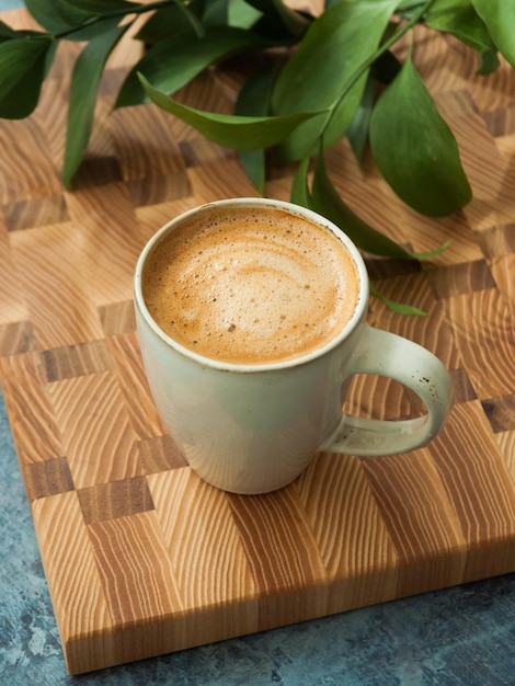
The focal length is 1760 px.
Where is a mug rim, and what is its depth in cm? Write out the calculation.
Pixel: (271, 364)
Opposite edges: (133, 283), (367, 287)
Size in pixels = sqrt((367 - 133)**2 + (287 - 283)**2) = 234 px
Actual size ~ 8.7 cm
Depth = focal length * actual size / size in pixels = 1760 * 8.7 / 234 = 65.4 cm
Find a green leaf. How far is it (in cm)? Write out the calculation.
Pixel: (229, 123)
Opposite edges: (150, 99), (284, 136)
Size in pixels = sqrt((284 - 150)**2 + (136 - 99)**2) = 139 px
Actual size ~ 5.9 cm
Depth = focal length * actual size / size in pixels = 1760 * 5.9 / 139 = 74.7 cm
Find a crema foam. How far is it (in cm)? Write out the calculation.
Pixel: (251, 285)
Opposite edges: (144, 281), (358, 289)
Size in pixels = sqrt((358 - 144)**2 + (289 - 281)**2) = 214 px
Actual size ~ 8.1 cm
Depth = focal length * actual size / size in pixels = 1760 * 8.1 / 214 = 66.6 cm
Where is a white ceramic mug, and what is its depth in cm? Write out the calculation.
Pixel: (285, 393)
Opposite edges: (151, 387), (449, 396)
Size in pixels = sqrt((449 - 151)**2 + (396 - 387)**2) = 298 px
Actual size ~ 11.1 cm
Depth = focal length * actual size / size in pixels = 1760 * 11.1 / 298 = 65.6 cm
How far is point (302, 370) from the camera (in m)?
0.64
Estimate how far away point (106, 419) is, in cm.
72.6
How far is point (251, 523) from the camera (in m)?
0.70
